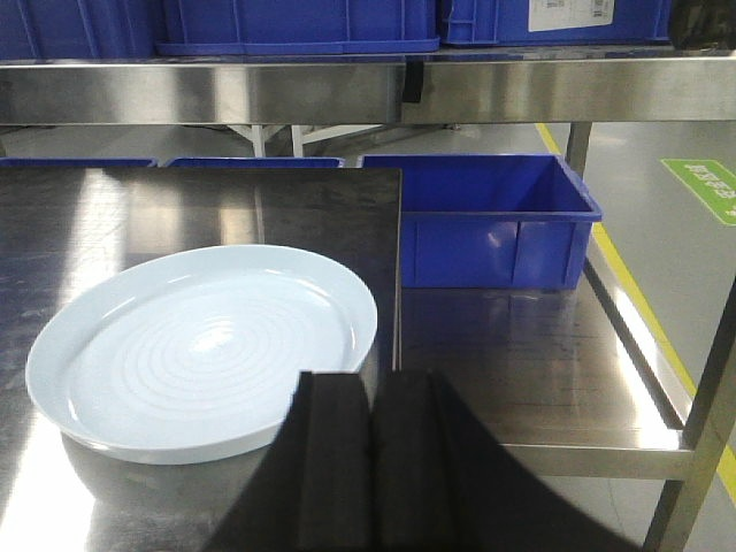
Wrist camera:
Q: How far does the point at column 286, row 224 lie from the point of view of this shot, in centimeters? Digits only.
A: 47.3
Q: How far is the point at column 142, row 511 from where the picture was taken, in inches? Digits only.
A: 9.3
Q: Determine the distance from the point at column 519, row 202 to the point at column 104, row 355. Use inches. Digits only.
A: 42.0
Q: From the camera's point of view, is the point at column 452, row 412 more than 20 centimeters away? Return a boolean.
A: False
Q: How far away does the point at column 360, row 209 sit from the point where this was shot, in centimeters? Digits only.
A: 49.4
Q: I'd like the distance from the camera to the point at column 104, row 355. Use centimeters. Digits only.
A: 32.2
